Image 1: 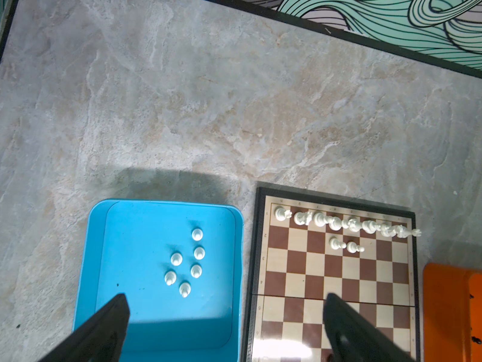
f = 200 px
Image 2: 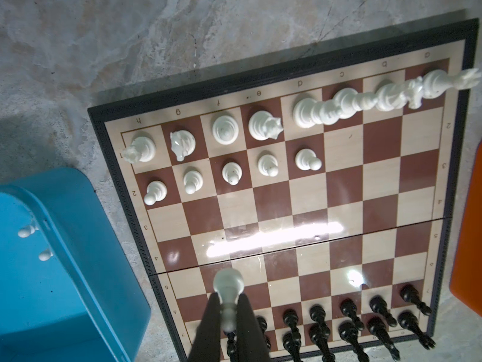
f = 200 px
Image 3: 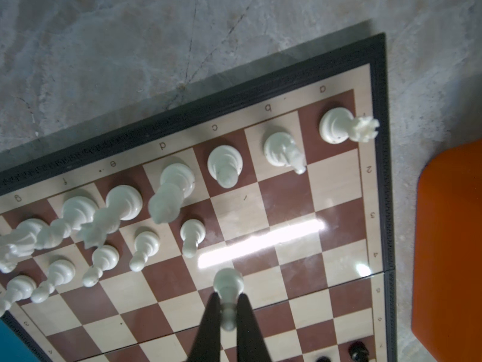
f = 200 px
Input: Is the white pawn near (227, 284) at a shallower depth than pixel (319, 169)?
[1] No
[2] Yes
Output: 2
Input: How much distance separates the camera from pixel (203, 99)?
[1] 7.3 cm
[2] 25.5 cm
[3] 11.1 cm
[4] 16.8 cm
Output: 3
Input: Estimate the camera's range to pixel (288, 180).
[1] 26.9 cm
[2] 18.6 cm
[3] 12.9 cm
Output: 3
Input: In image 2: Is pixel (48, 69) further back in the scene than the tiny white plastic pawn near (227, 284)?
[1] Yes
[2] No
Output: 1
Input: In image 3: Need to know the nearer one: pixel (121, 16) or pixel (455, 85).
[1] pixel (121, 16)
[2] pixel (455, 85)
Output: 1
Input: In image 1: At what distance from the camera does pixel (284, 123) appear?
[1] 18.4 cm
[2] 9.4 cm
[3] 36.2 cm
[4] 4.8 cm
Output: 3
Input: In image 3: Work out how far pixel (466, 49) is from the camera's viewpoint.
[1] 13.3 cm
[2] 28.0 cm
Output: 1
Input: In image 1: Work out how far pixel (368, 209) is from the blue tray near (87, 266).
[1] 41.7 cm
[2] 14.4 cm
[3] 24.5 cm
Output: 1
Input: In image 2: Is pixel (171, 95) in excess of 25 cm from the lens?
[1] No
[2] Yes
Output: 1
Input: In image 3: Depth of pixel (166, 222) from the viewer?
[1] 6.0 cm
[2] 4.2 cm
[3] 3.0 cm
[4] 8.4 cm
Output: 4
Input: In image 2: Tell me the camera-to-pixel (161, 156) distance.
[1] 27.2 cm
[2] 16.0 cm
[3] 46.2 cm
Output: 2
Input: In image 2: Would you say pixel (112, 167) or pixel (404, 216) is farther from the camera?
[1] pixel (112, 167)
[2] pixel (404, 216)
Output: 2
